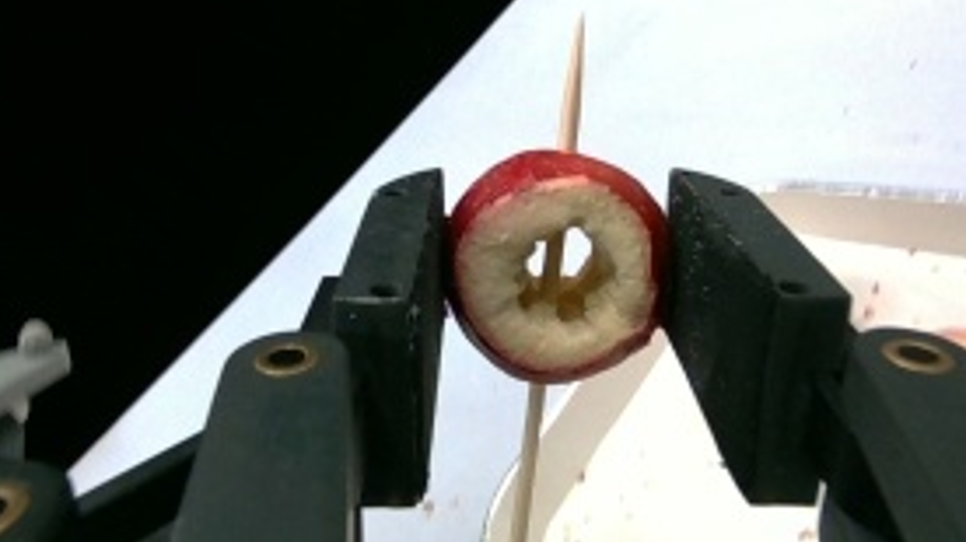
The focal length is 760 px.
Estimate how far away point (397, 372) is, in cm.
7.0
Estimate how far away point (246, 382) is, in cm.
6.3
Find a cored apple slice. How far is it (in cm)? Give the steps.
Location: (558, 330)
Endpoints: (558, 152), (558, 382)
Apparent size = 382 − 152 = 230 px
Actual size ≈ 2.5 cm
Depth = focal length × actual size ÷ apparent size = 760 × 2.5 ÷ 230 = 8.3 cm
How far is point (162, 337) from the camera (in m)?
1.084
